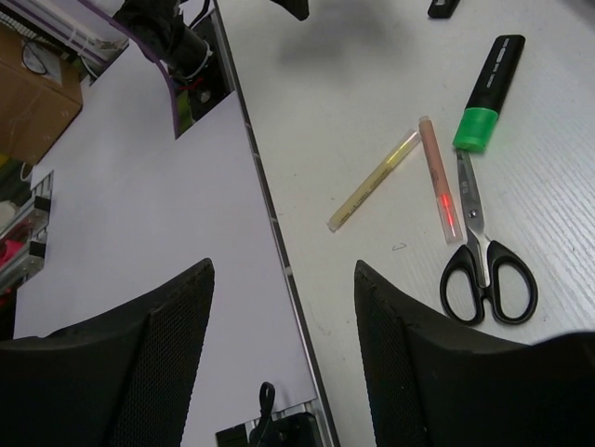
> Which of the point at (188, 258) and the pale stick at (375, 180) is at the front, depth-wise?
the pale stick at (375, 180)
> Which is at less depth: the thin pink stick at (440, 182) or the point at (575, 341)?
the point at (575, 341)
> Give the depth of the green-capped highlighter at (488, 88) relative to the camera. No need to be exact.
approximately 30 cm
> Find the depth of the black-handled scissors at (483, 255). No need to be exact.
approximately 27 cm
> Has the point at (268, 401) got more than 47 cm of space between it and the camera? (yes/no)
no
> Can you tell how far the point at (294, 198) is from the camera? No need to be exact.
approximately 40 cm
> Is the distance from the camera to the point at (39, 128) smaller than the distance from the camera to the point at (406, 216)? (yes/no)
no
